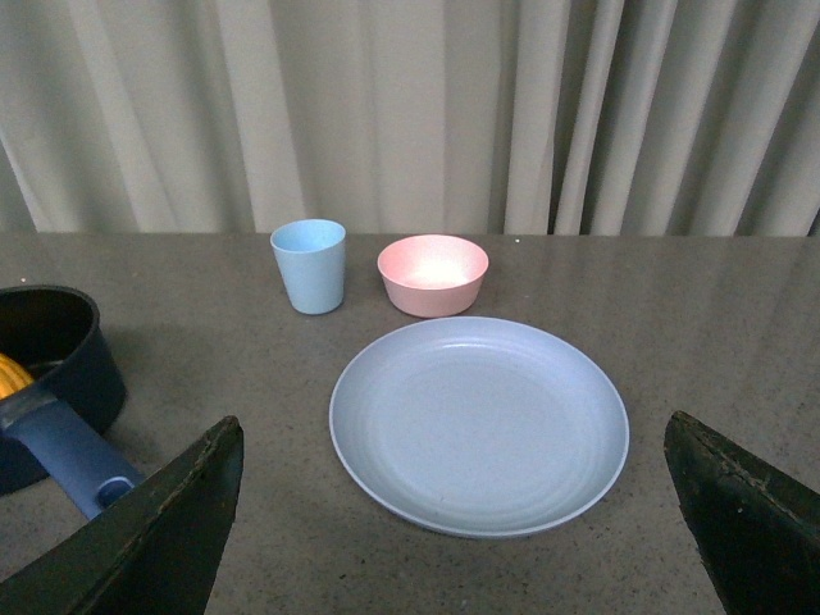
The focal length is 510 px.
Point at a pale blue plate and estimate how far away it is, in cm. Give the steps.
Position in the image: (477, 424)
Opposite edges: (328, 419), (630, 435)
Span in pixels = √((630 - 328)² + (435 - 419)²) = 302 px
Physical span ≈ 22.1 cm
Distance from the camera = focal length · physical span / span in pixels = 510 · 22.1 / 302 = 37.3 cm
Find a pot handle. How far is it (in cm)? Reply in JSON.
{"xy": [58, 449], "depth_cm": 28.8}
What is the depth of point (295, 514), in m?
0.348
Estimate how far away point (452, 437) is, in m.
0.396
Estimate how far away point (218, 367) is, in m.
0.481
